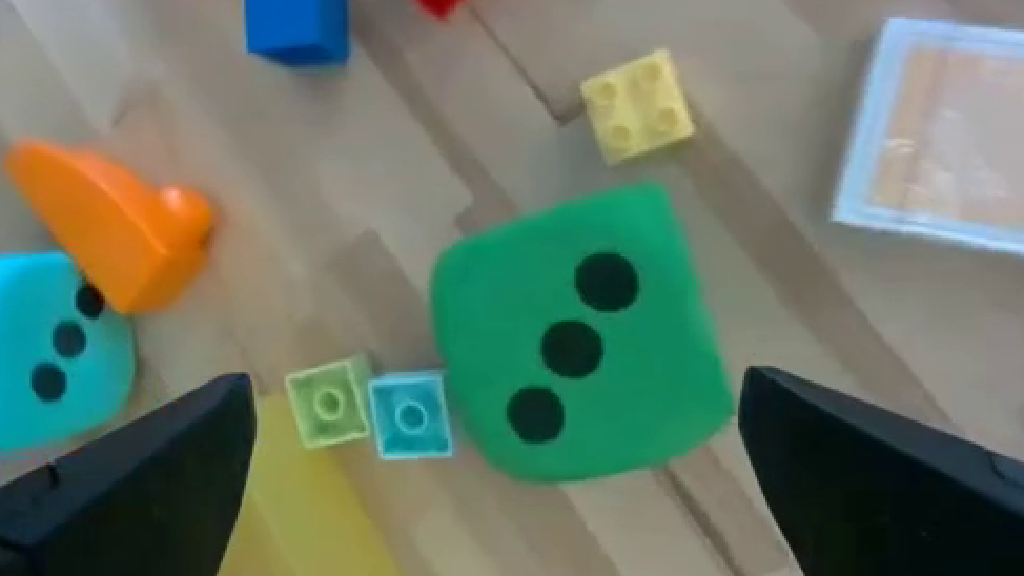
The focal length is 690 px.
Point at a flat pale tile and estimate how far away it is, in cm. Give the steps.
Location: (987, 139)
Opposite edges: (977, 246), (1015, 30)
Size in the image = sqrt((1015 - 977)^2 + (246 - 30)^2) = 219 px
Physical size ≈ 6.6 cm
Depth = focal length * physical size / size in the image = 690 * 6.6 / 219 = 20.8 cm
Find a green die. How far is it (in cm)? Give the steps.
Location: (579, 339)
Opposite edges: (446, 383), (704, 306)
Size in the image = sqrt((704 - 446)^2 + (383 - 306)^2) = 269 px
Physical size ≈ 7.7 cm
Depth = focal length * physical size / size in the image = 690 * 7.7 / 269 = 19.8 cm
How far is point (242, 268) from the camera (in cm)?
31.6
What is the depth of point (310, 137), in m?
0.301
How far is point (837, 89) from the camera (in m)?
0.237
